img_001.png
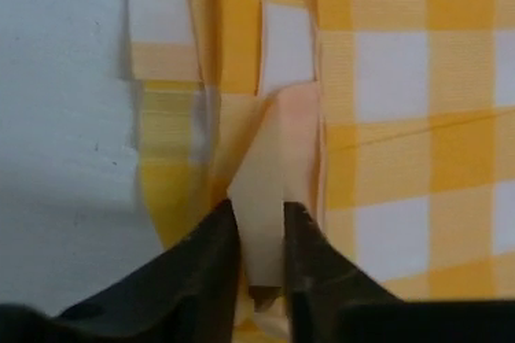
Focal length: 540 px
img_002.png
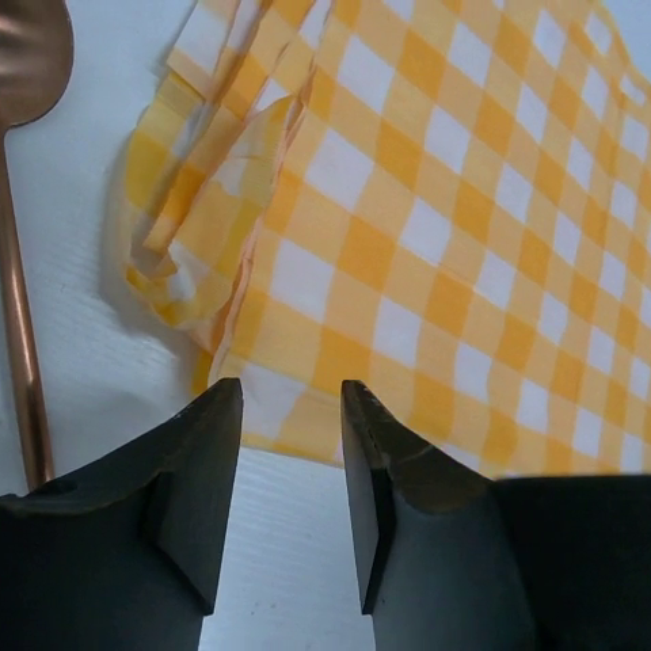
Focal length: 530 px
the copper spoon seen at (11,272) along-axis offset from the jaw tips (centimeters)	3
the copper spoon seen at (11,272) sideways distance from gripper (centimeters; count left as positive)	8
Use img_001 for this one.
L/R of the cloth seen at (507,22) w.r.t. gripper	right
